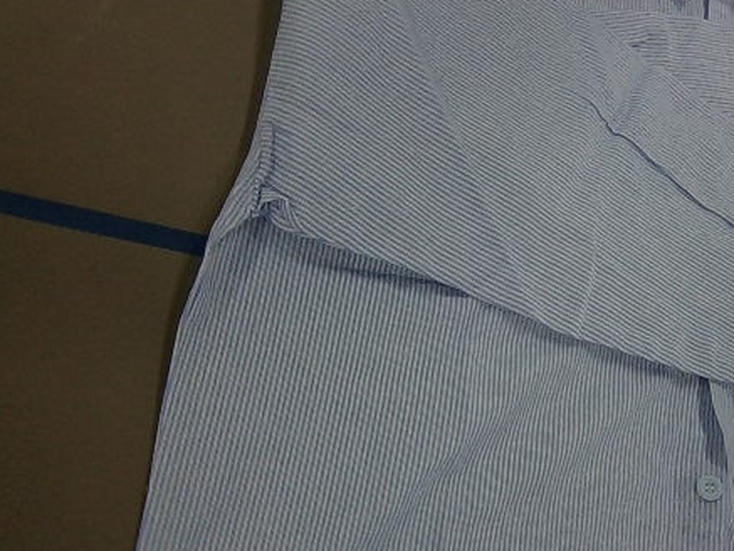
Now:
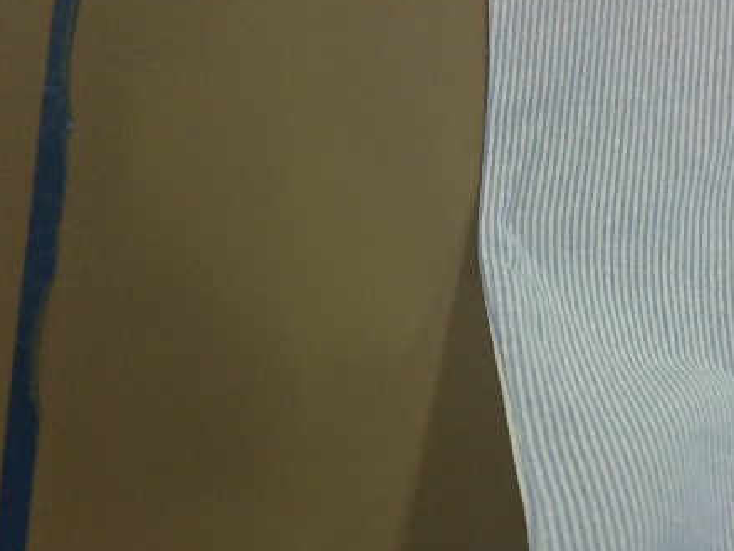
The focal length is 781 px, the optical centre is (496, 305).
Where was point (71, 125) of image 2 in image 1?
out of view
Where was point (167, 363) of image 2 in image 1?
out of view
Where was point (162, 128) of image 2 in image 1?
out of view
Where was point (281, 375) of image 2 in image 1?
out of view
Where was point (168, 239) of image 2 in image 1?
out of view
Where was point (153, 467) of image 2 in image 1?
out of view
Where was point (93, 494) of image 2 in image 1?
out of view
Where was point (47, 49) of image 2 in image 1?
out of view
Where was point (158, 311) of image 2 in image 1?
out of view
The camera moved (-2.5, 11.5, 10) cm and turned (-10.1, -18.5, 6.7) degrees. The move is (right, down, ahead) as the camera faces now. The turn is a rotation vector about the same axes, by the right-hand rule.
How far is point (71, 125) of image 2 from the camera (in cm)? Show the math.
Match in image 1: out of view, so can't triangulate
Depth by eye ≈ 24.2 cm
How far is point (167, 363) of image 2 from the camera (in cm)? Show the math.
Match in image 1: out of view, so can't triangulate
Depth by eye ≈ 23.7 cm
